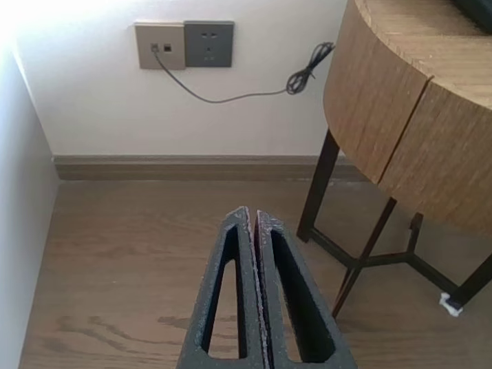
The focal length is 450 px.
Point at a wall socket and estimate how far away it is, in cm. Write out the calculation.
Location: (155, 34)
Edges: (137, 46), (184, 46)
Size in the image = 184 - 137 = 47 px
Physical size ~ 8.4 cm
Distance from the camera = focal length * physical size / size in the image = 450 * 8.4 / 47 = 80.4 cm
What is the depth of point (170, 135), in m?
1.007
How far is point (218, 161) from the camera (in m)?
1.075
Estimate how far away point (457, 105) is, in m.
0.406
